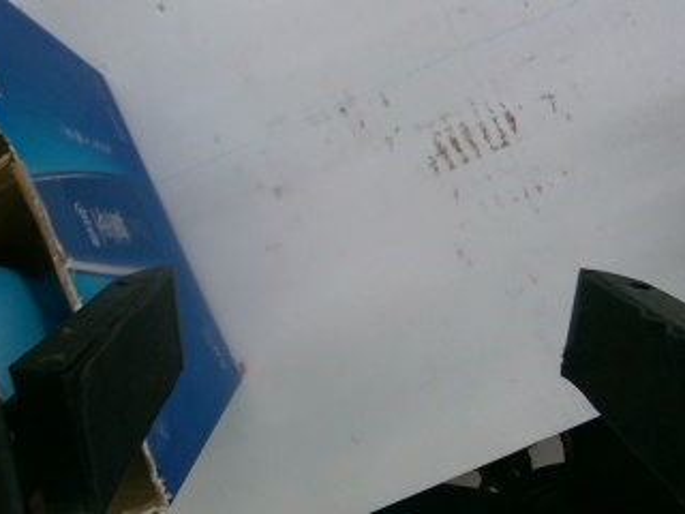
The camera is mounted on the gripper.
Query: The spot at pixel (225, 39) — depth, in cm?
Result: 33.3 cm
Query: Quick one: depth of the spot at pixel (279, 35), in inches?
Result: 13.2 in
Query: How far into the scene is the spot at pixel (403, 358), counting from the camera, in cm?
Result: 35.7 cm
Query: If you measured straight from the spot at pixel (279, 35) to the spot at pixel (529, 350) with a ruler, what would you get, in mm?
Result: 302 mm
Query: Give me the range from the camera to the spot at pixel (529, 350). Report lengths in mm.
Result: 363 mm
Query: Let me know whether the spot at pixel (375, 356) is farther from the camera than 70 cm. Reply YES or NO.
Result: NO
